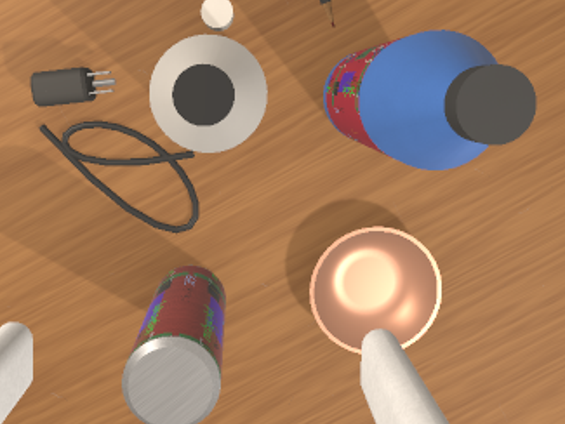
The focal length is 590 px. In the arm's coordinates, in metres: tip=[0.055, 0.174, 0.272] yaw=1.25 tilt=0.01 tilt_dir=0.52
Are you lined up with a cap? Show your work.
Cap: at (218, 13)
Going straight down, the gripper lands at: (225, 176)
Offset right in the picture ≈ -0.006 m
Offset up in the picture ≈ 0.115 m
Picture right, in the arm's axes = (cos(yaw), sin(yaw)) = (cos(1.25), sin(1.25)) = (0.315, 0.949)
Picture up, in the arm's axes = (-sin(yaw), cos(yaw)) = (-0.949, 0.315)
Move = offset right × picture right + offset up × picture up = -0.006 × (0.315, 0.949) + 0.115 × (-0.949, 0.315) = (-0.111, 0.031) m
Target = tip + move = (0.055, 0.174) + (-0.111, 0.031) = (-0.056, 0.205) m
Distance to move = √((-0.111)² + 0.031²) = 0.115 m
Lined up (within 0.02 m)? 0.115 ≥ 0.02, so no
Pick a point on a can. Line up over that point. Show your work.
Can: at (178, 351)
Going straight down, the gripper lands at: (225, 176)
Offset right in the picture ≈ -0.021 m
Offset up in the picture ≈ -0.073 m
Picture right, in the arm's axes = (cos(yaw), sin(yaw)) = (cos(1.25), sin(1.25)) = (0.315, 0.949)
Picture up, in the arm's axes = (-sin(yaw), cos(yaw)) = (-0.949, 0.315)
Move = offset right × picture right + offset up × picture up = -0.021 × (0.315, 0.949) + (-0.073) × (-0.949, 0.315) = (0.063, -0.043) m
Target = tip + move = (0.055, 0.174) + (0.063, -0.043) = (0.118, 0.131) m
Distance to move = √(0.063² + (-0.043)²) = 0.076 m
Already lined up (within 0.02 m)? 0.076 ≥ 0.02, so no
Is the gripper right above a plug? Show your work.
Plug: at (66, 86)
Going straight down, the gripper lands at: (225, 176)
Offset right in the picture ≈ -0.107 m
Offset up in the picture ≈ 0.065 m
Picture right, in the arm's axes = (cos(yaw), sin(yaw)) = (cos(1.25), sin(1.25)) = (0.315, 0.949)
Picture up, in the arm's axes = (-sin(yaw), cos(yaw)) = (-0.949, 0.315)
Move = offset right × picture right + offset up × picture up = -0.107 × (0.315, 0.949) + 0.065 × (-0.949, 0.315) = (-0.095, -0.081) m
Target = tip + move = (0.055, 0.174) + (-0.095, -0.081) = (-0.040, 0.093) m
Distance to move = √((-0.095)² + (-0.081)²) = 0.125 m
Lined up (within 0.02 m)? 0.125 ≥ 0.02, so no
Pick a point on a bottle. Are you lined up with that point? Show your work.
Bottle: at (207, 92)
Going straight down, the gripper lands at: (225, 176)
Offset right in the picture ≈ -0.006 m
Offset up in the picture ≈ 0.062 m
Picture right, in the arm's axes = (cos(yaw), sin(yaw)) = (cos(1.25), sin(1.25)) = (0.315, 0.949)
Picture up, in the arm's axes = (-sin(yaw), cos(yaw)) = (-0.949, 0.315)
Move = offset right × picture right + offset up × picture up = -0.006 × (0.315, 0.949) + 0.062 × (-0.949, 0.315) = (-0.061, 0.014) m
Target = tip + move = (0.055, 0.174) + (-0.061, 0.014) = (-0.006, 0.188) m
Distance to move = √((-0.061)² + 0.014²) = 0.063 m
Lined up (within 0.02 m)? 0.063 ≥ 0.02, so no
